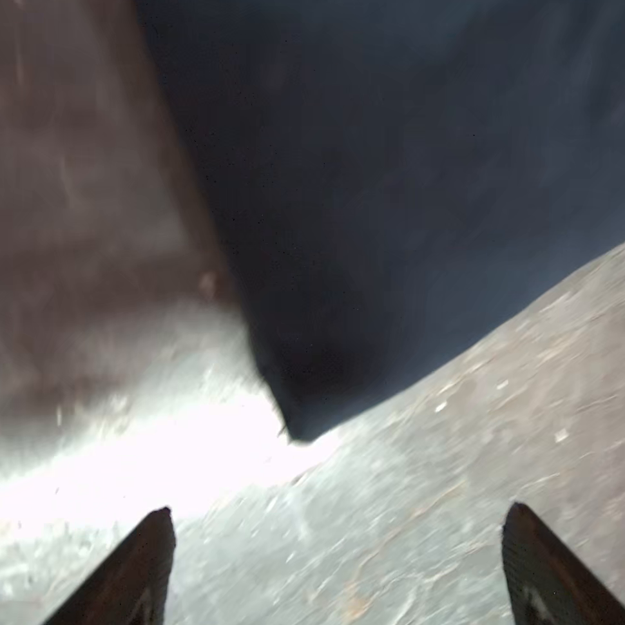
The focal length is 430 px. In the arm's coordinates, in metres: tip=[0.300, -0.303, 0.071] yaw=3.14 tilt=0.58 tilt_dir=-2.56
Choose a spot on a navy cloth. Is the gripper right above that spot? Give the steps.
Navy cloth: at (448, 80)
Where the gripper would land: (247, 417)
Error right in the image ≈ 0.069 m
Error up in the image ≈ 0.105 m
Image right, in the arm's axes = (cos(yaw), sin(yaw)) = (cos(3.14), sin(3.14)) = (-1.000, 0.002)
Image up, in the arm's axes = (-sin(yaw), cos(yaw)) = (-0.002, -1.000)
Move = error right × image right + error up × image up = 0.069 × (-1.000, 0.002) + 0.105 × (-0.002, -1.000) = (-0.069, -0.105) m
New position = tip + move = (0.300, -0.303) + (-0.069, -0.105) = (0.231, -0.408) m
Distance to move = √((-0.069)² + (-0.105)²) = 0.126 m
Lined up (within 0.02 m)? 0.126 ≥ 0.02, so no
